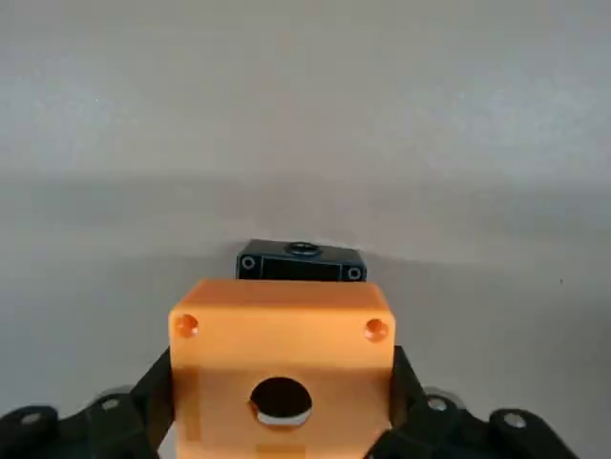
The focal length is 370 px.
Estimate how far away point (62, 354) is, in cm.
24.6
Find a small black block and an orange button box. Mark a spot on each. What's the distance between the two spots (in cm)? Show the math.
Small black block: at (301, 261), depth ≈ 19.7 cm
Orange button box: at (282, 359), depth ≈ 12.8 cm
Offset across the image ≈ 2.9 cm
Depth offset = 19.7 − 12.8 = 6.9 cm
Total distance = √(offset across the image² + depth offset²) = √(2.9² + 6.9²) = 7.5 cm
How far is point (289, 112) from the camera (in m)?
0.214
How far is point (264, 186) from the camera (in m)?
0.223
